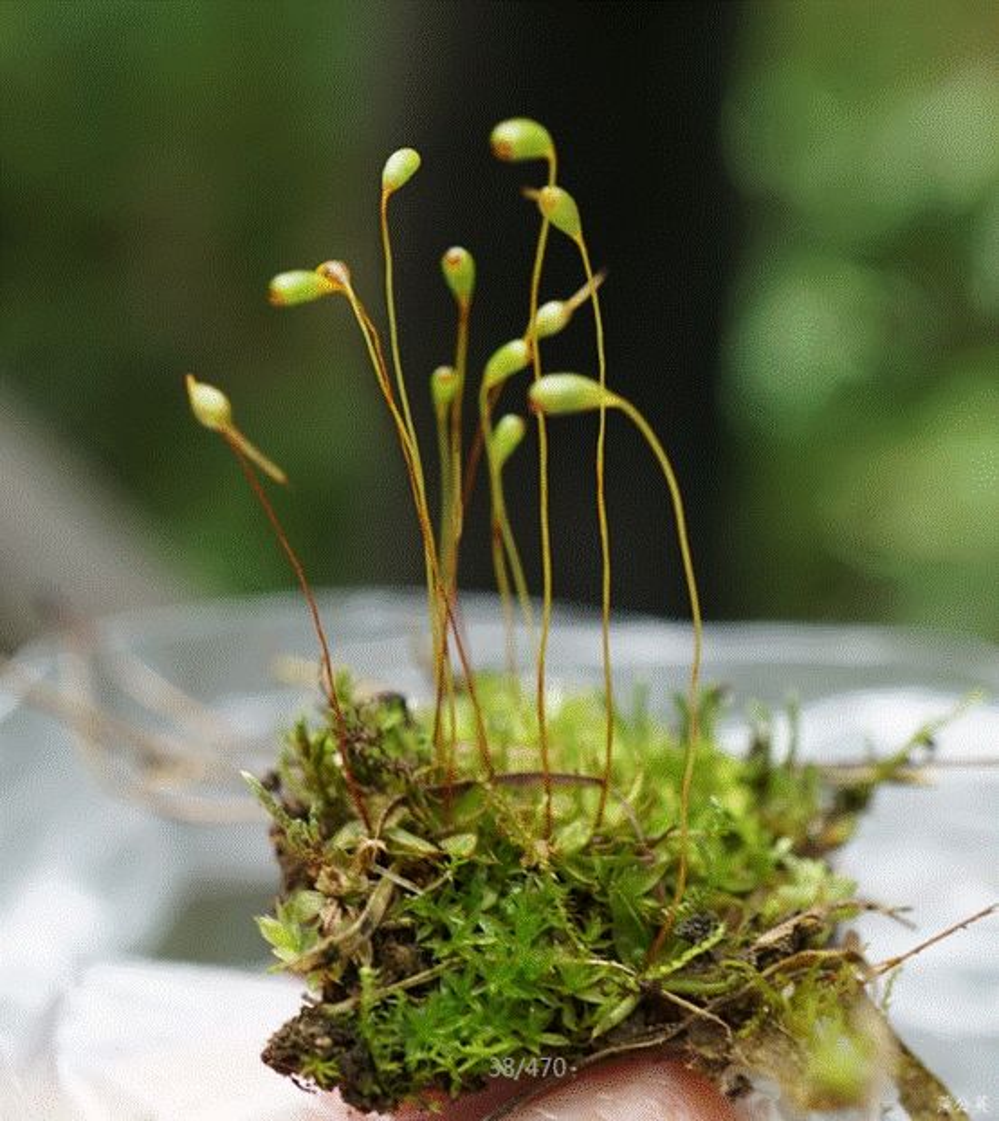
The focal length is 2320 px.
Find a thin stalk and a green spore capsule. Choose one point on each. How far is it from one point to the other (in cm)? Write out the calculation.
Thin stalk: at (541, 500), depth ~ 9.4 cm
Green spore capsule: at (567, 395), depth ~ 8.4 cm
Difference in the image plane ~ 0.4 cm
Depth difference = 9.4 - 8.4 = 1.0 cm
Total distance = sqrt(difference in the image plane**2 + depth difference**2) = sqrt(0.4**2 + 1.0**2) = 1.1 cm
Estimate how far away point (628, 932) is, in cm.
9.3
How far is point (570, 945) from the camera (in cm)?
9.2
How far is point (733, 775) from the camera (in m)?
0.11
